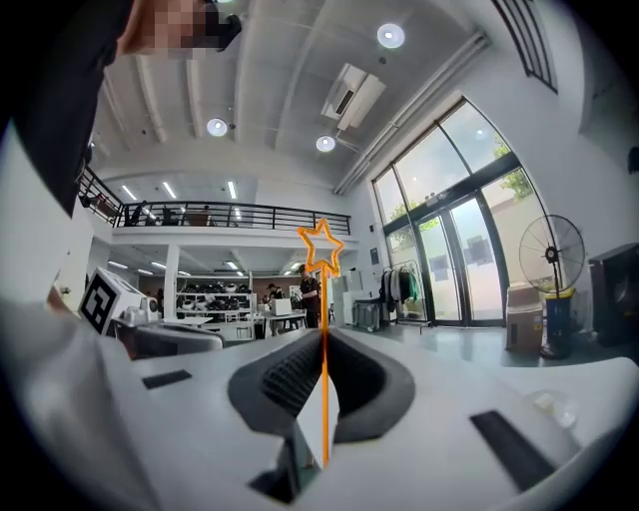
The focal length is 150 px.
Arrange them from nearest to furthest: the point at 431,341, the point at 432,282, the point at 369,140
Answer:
the point at 431,341, the point at 432,282, the point at 369,140

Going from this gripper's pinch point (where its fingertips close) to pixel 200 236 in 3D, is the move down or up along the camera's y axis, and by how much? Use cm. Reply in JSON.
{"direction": "up", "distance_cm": 50.8}

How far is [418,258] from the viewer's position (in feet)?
10.701

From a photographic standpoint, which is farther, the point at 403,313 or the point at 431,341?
the point at 403,313

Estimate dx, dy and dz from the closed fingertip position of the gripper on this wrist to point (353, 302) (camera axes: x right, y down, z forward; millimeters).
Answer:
(926, 1478, 4362)

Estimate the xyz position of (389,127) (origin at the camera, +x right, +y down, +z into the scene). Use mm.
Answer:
(1698, -3266, 3035)

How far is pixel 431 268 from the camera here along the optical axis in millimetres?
2998

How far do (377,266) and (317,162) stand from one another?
15.294 ft

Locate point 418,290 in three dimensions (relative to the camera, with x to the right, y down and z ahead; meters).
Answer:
(2.108, 0.839, 2.985)

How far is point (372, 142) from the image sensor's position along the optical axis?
141.91 inches

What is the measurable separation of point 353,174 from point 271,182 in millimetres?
2923

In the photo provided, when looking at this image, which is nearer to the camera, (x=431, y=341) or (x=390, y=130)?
(x=431, y=341)

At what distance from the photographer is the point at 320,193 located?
5.515m

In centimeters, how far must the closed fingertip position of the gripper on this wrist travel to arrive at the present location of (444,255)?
368.2

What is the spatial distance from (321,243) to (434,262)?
3.093m

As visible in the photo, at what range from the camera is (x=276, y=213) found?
14.613 ft

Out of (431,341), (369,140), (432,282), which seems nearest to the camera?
(431,341)

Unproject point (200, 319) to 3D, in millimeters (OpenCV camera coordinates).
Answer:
(-1953, 1050, 1864)

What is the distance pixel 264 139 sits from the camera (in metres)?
4.529

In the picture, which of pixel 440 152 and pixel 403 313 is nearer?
pixel 440 152

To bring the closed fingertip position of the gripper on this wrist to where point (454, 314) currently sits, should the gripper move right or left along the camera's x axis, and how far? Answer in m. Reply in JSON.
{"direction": "right", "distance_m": 2.700}

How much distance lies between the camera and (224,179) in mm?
5173

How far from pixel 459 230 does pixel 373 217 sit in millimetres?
2420

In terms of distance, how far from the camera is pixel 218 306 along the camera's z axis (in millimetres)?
3280

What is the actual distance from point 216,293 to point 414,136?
660.3 cm

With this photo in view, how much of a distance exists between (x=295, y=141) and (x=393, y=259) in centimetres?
521.3

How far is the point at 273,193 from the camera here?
15.601ft
